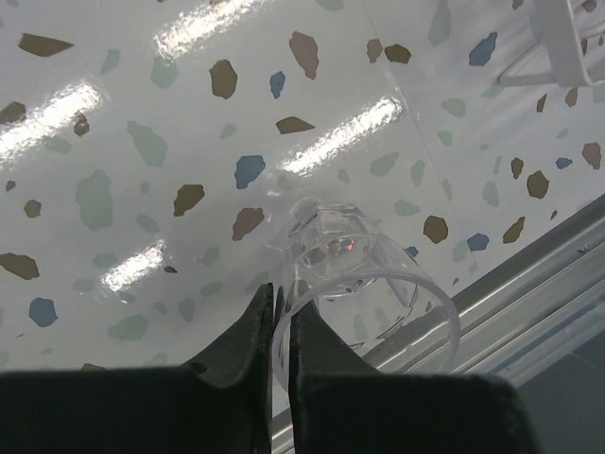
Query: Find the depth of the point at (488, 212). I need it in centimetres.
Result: 22.0 centimetres
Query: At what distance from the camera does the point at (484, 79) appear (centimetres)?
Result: 19.3 centimetres
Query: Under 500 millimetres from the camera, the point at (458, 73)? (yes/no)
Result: Yes
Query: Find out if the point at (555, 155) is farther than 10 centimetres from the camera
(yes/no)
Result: Yes
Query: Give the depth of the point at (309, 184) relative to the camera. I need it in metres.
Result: 0.188 metres
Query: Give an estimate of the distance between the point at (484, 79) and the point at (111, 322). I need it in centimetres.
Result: 23.1 centimetres
